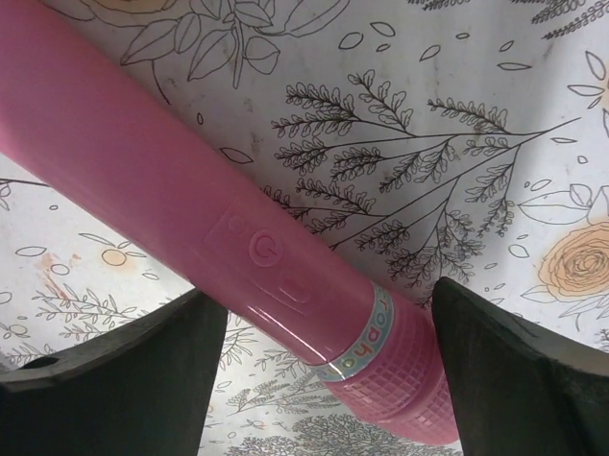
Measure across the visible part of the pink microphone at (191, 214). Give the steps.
Real size ≈ 3.2 cm
Edges: (158, 260), (229, 163)
Size in pixels = √((229 − 158)² + (260 − 163)²) = 120 px
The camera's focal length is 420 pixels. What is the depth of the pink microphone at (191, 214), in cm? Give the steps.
Distance = focal length × real size ÷ size in pixels = 420 × 3.2 ÷ 120 = 11.2 cm
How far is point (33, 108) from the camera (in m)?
0.091
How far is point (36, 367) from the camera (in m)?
0.073
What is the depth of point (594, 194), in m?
0.140
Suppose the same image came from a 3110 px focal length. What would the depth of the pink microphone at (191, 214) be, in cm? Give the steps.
Distance = focal length × real size ÷ size in pixels = 3110 × 3.2 ÷ 120 = 82.9 cm
